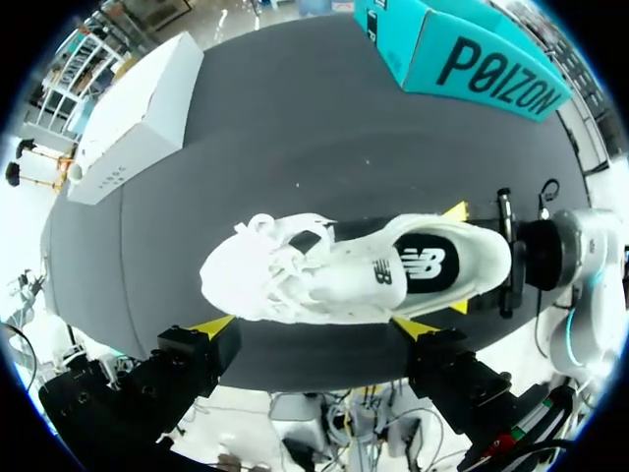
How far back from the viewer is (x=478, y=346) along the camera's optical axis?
20.5 cm

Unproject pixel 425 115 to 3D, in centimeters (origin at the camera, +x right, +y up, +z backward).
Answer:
(15.7, 18.0, -22.8)

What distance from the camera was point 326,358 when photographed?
0.749 feet

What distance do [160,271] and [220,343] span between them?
26.4cm

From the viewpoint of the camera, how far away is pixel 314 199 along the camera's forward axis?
238mm

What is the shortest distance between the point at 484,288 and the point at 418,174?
159 mm

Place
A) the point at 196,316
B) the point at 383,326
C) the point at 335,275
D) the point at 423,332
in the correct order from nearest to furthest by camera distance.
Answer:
the point at 423,332 → the point at 335,275 → the point at 383,326 → the point at 196,316

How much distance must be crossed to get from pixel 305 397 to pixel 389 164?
1.054 meters

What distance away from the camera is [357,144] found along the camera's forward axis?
0.236m

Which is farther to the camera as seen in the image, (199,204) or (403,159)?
(199,204)

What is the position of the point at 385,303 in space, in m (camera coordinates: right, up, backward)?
(0.050, -0.044, -0.138)

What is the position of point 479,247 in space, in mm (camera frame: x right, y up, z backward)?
(140, -5, -138)

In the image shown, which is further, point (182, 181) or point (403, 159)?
point (182, 181)

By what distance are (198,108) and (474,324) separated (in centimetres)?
55.3

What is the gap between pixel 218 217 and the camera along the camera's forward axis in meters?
0.250

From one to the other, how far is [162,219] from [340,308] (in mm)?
297

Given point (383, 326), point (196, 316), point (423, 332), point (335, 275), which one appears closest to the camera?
point (423, 332)

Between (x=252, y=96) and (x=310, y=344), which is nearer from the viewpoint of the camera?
(x=310, y=344)

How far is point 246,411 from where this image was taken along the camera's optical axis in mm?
1000

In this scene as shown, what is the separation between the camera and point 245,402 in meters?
1.002

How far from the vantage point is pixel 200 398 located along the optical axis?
3.414ft

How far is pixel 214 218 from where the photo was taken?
0.251 meters

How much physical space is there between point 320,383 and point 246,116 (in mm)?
387
